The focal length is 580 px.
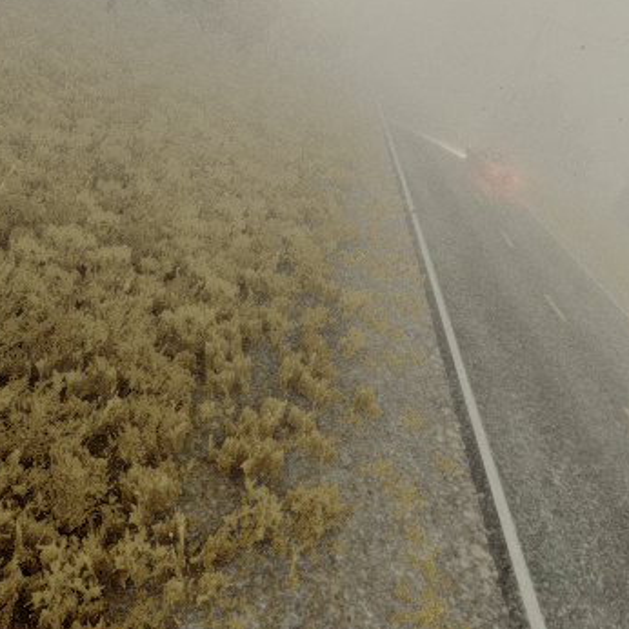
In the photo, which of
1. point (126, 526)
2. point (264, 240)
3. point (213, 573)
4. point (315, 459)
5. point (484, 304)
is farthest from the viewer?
point (484, 304)

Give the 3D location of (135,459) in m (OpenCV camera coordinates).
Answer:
(-1.69, 1.36, 6.48)

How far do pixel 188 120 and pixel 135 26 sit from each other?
13.9 meters

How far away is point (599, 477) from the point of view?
28.1ft

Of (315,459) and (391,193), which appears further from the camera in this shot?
(391,193)

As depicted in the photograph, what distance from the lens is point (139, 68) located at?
19444 mm

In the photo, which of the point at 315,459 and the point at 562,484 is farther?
the point at 562,484

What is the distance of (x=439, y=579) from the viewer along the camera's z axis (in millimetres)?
6410

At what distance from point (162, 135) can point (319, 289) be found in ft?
22.4

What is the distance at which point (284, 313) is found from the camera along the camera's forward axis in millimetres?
9765

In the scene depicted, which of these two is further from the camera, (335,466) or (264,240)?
(264,240)

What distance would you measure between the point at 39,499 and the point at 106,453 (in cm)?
83

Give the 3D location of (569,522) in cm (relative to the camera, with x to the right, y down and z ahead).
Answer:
(331, 263, 752)

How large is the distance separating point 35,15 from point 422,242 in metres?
15.0

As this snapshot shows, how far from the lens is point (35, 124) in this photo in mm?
12023

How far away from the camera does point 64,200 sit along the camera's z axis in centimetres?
964

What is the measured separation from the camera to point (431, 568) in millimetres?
6355

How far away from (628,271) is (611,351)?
33.9ft

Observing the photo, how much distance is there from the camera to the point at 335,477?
7142 mm

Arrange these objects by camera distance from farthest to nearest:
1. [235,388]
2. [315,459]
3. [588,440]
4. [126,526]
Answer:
[588,440] > [235,388] > [315,459] > [126,526]

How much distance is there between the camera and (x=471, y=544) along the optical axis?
6.92 meters
